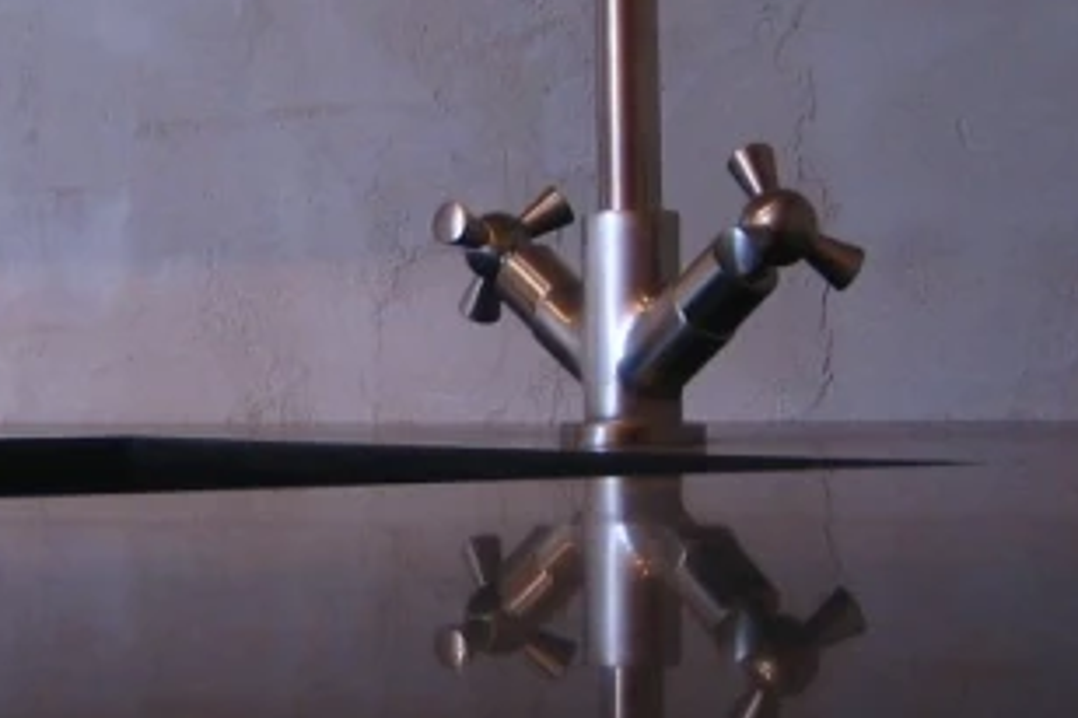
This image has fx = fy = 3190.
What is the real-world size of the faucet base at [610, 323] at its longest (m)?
approximately 0.085 meters
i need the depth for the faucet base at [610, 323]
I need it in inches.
approximately 45.7 inches
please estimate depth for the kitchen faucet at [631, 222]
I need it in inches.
approximately 45.4 inches
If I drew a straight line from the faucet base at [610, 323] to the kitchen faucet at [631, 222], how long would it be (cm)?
approximately 3.8 centimeters
